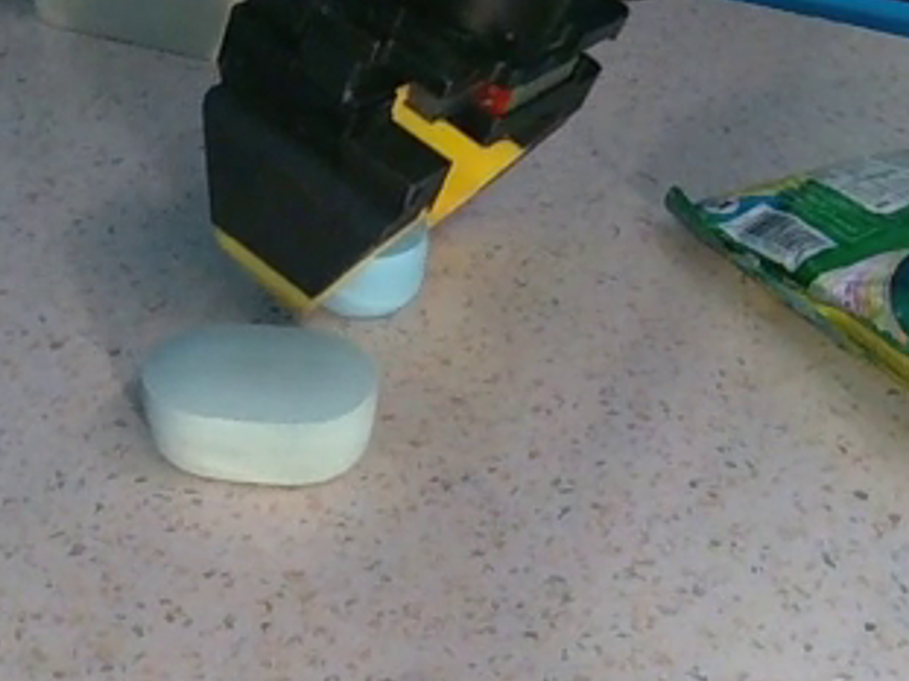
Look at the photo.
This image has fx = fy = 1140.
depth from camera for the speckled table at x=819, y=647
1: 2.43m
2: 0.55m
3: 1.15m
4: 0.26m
4
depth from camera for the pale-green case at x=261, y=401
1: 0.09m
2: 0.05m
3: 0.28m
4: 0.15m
3
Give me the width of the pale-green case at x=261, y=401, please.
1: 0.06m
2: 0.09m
1
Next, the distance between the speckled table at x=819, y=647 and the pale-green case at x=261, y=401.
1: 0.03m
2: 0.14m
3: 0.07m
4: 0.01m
2
